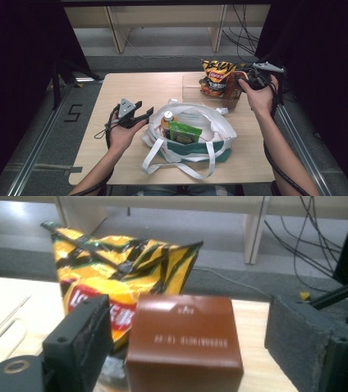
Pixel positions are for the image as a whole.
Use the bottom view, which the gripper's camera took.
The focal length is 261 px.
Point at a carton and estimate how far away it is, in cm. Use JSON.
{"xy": [184, 360], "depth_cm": 11.4}
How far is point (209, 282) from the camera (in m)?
1.486
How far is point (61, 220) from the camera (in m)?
1.601
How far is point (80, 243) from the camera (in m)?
0.225
